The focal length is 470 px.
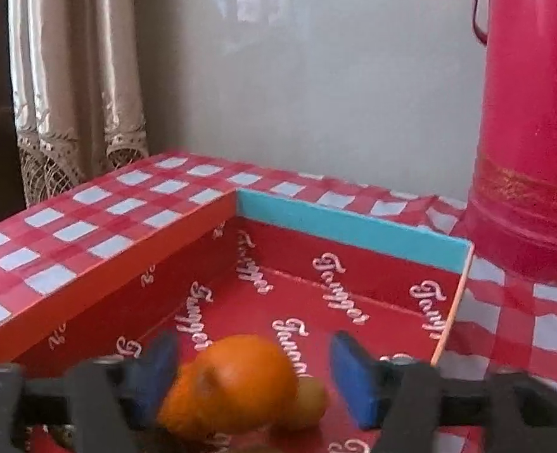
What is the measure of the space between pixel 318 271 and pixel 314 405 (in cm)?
13.2

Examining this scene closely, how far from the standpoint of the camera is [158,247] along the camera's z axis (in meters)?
0.273

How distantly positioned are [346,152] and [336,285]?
0.262 meters

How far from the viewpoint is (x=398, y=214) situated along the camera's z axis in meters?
0.421

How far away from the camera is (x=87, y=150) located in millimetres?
624

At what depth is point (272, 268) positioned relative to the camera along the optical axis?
0.338 metres

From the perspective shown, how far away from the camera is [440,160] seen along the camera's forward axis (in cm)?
48.6

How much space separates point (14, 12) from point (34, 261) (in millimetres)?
416

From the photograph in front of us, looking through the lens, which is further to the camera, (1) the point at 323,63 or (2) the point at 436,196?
(1) the point at 323,63

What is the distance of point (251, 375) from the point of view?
17.1cm

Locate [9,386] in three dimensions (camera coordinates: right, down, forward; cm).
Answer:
(-5.0, 3.0, 7.4)

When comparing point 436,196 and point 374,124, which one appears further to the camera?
point 374,124

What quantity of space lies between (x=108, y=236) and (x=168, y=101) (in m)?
0.327

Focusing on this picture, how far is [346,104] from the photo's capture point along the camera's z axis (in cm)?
52.4

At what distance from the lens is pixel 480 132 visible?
0.366 meters

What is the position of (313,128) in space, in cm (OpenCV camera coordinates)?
(4.2, -11.7, 55.5)

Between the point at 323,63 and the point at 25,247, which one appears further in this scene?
the point at 323,63

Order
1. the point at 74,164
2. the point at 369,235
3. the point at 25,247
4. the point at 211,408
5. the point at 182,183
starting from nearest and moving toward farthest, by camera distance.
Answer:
the point at 211,408 → the point at 369,235 → the point at 25,247 → the point at 182,183 → the point at 74,164

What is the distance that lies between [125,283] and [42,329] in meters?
0.060

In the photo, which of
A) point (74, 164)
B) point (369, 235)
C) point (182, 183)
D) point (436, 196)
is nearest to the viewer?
point (369, 235)

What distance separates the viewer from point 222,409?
0.166 metres

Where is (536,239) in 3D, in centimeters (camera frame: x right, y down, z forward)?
(19.4, 0.9, 31.8)

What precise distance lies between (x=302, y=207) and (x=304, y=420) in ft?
0.496
